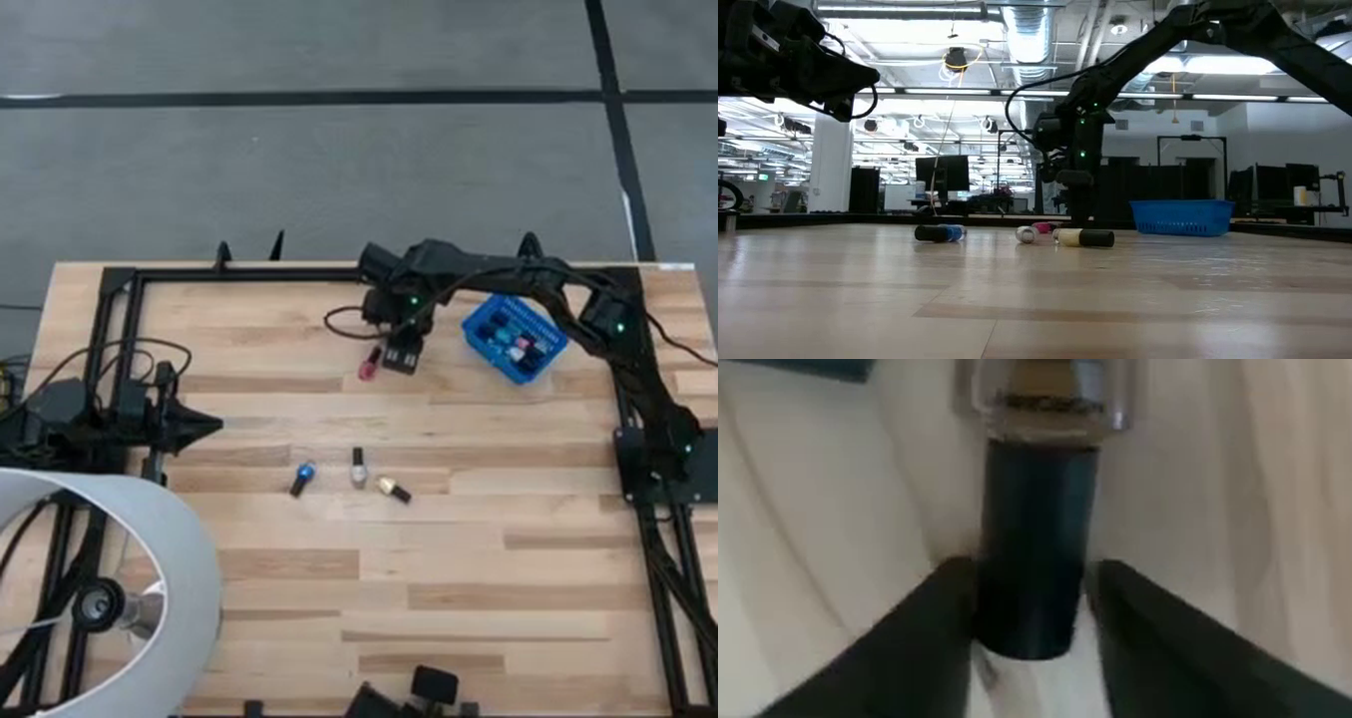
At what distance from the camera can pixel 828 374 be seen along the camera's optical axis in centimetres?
9.0

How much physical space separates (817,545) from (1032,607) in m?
0.04

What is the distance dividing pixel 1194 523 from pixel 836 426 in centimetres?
6.1

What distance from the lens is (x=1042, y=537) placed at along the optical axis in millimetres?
95

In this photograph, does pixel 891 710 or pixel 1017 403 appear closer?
pixel 891 710

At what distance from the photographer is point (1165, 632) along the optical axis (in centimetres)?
8.0

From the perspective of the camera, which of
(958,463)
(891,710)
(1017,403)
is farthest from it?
(958,463)

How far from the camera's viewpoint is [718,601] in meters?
0.11

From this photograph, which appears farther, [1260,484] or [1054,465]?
[1260,484]

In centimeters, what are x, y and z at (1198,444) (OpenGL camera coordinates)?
(2.6, 1.5, -11.0)

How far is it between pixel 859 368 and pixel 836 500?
28 millimetres

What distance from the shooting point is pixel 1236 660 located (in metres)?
0.07

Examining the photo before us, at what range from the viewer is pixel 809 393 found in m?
0.10

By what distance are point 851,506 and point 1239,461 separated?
6.4 cm

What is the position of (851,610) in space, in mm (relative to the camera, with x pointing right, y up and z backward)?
(-32, -12, -115)

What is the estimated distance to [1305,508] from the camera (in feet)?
0.37

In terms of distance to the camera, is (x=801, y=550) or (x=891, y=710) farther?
(x=801, y=550)

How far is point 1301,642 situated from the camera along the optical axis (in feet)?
0.40

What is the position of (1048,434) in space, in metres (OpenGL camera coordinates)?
(0.002, 0.014, -0.089)

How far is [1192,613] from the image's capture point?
0.09 metres

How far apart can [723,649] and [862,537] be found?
3.4 cm

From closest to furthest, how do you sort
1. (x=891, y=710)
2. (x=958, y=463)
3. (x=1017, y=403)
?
(x=891, y=710) < (x=1017, y=403) < (x=958, y=463)

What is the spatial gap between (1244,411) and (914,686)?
0.07 metres
